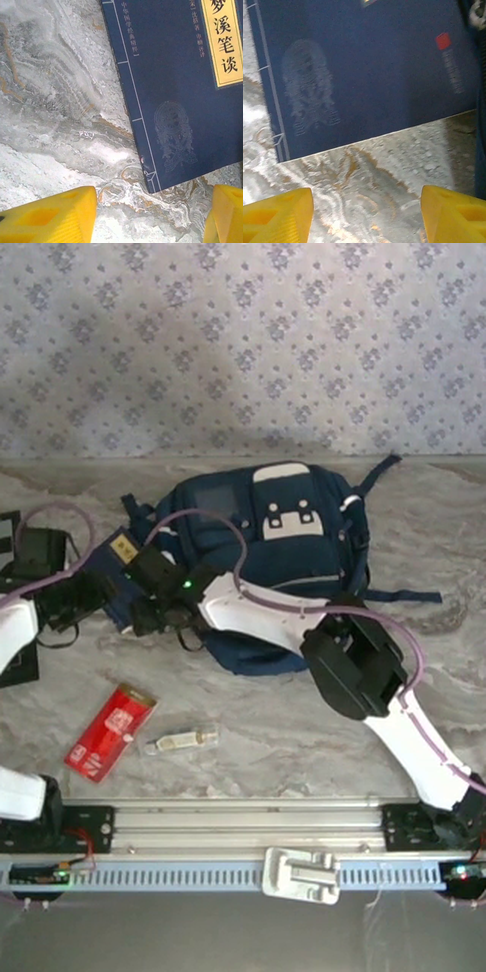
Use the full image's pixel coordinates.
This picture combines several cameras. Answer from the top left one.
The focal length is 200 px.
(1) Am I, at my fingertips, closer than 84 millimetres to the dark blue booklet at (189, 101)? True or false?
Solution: False
